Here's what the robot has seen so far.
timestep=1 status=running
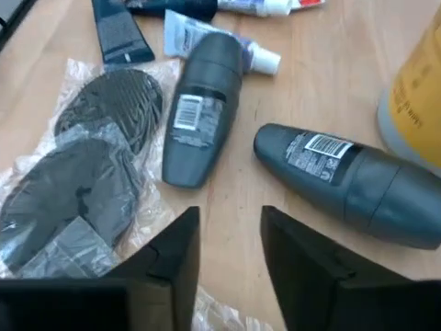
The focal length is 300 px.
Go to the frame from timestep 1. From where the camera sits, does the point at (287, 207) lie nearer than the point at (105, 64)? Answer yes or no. yes
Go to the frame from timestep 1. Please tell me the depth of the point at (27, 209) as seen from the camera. 179 mm or so.
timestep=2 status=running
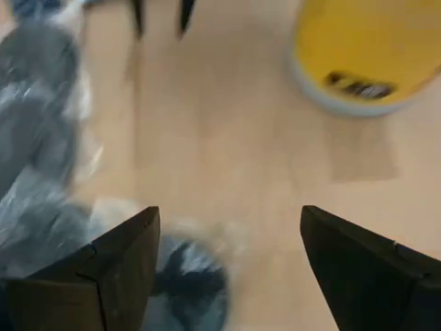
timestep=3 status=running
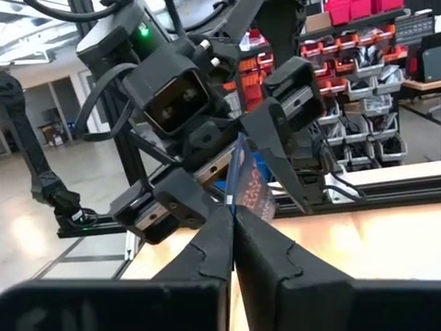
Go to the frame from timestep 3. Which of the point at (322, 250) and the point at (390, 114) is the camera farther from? I'd go with the point at (390, 114).
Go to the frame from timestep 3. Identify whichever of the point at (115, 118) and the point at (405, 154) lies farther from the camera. the point at (405, 154)
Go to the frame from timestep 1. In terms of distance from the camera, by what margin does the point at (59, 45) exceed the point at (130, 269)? Just about 219 mm.
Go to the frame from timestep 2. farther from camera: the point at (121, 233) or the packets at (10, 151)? It's the packets at (10, 151).
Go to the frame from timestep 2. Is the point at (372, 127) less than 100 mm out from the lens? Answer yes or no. no
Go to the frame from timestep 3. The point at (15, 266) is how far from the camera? About 2384 mm.
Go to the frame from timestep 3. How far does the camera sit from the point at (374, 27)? 1946 mm from the camera.
